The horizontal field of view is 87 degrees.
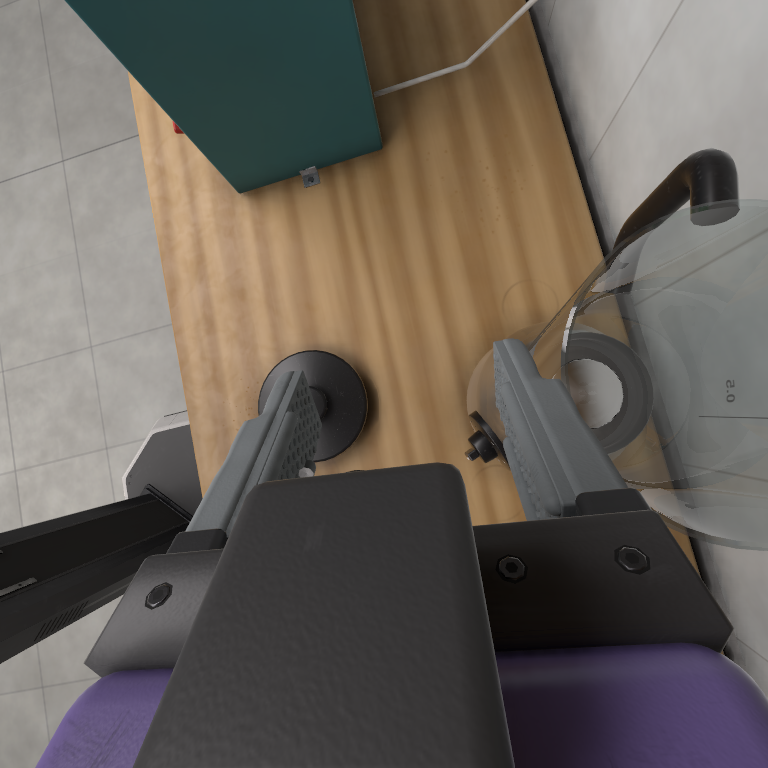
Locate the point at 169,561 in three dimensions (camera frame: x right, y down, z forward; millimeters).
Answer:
(-41, 34, 77)

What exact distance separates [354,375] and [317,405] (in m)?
0.06

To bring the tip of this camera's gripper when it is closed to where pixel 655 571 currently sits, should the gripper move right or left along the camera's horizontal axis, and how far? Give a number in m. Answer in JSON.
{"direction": "right", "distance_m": 0.033}

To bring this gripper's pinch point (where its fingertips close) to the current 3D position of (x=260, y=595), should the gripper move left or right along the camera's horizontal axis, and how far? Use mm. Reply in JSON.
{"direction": "left", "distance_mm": 20}

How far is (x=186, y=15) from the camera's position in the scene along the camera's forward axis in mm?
343

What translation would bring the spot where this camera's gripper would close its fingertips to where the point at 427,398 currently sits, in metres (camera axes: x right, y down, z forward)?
(0.050, 0.018, 0.371)

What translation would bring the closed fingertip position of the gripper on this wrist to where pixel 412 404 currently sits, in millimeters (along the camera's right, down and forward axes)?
(31, 26, 373)

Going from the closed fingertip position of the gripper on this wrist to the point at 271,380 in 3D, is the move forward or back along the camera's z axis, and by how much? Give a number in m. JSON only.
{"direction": "forward", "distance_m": 0.376}

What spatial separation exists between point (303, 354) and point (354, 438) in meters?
0.13

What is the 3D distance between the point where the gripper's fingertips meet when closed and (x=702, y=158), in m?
0.18

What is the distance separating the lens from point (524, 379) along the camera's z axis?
0.397ft

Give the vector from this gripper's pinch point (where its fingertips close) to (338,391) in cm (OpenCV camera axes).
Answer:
(-6.6, 0.9, 36.2)

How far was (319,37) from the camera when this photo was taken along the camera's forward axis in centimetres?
38.8

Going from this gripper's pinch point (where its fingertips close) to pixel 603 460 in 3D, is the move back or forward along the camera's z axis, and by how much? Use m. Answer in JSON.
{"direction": "back", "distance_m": 0.068}

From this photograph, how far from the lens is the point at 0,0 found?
69.51 inches

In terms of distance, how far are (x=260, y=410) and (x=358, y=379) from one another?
0.14 meters

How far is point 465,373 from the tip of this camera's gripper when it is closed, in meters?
0.38

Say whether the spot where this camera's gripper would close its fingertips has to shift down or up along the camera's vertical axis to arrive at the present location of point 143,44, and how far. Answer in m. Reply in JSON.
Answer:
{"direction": "up", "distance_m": 0.303}

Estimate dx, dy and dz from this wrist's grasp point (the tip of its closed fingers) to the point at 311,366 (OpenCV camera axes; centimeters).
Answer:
(-10.2, -2.4, 37.0)

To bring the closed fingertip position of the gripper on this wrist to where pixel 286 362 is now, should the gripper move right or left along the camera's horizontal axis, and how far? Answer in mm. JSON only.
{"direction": "left", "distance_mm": 136}
